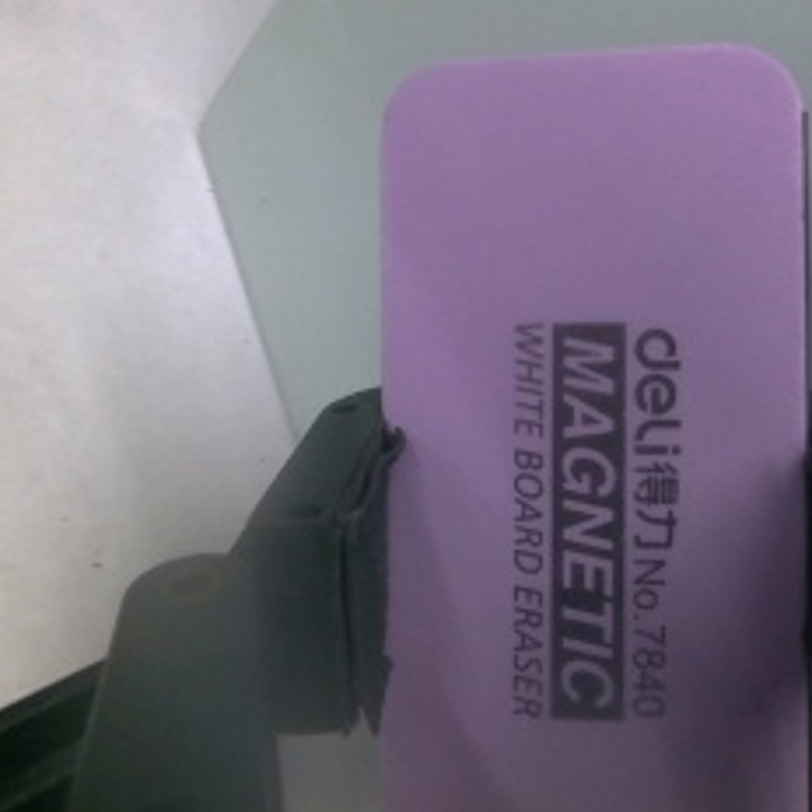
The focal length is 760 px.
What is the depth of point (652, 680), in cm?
8.6
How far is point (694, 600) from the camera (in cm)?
8.6
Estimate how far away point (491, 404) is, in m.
0.09
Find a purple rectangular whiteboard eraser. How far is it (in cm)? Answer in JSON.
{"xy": [596, 180], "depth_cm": 8.9}
